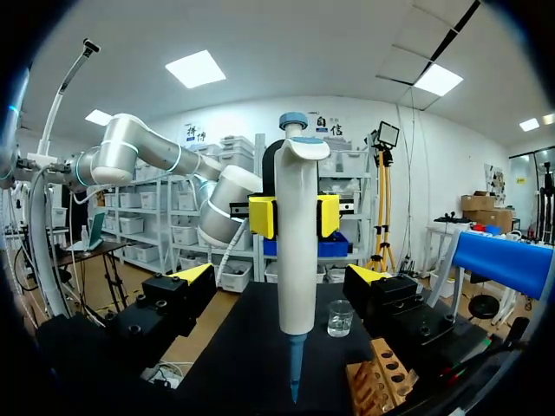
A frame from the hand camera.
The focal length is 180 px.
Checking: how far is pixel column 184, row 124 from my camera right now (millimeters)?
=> 2528 mm, roughly.
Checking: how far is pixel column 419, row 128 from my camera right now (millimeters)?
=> 2135 mm, roughly.
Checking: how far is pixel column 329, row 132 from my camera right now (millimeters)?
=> 2286 mm, roughly.
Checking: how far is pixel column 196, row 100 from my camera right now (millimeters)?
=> 2276 mm, roughly.
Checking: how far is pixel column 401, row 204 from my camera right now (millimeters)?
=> 2164 mm, roughly.
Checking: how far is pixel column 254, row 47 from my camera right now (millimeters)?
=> 1346 mm, roughly.
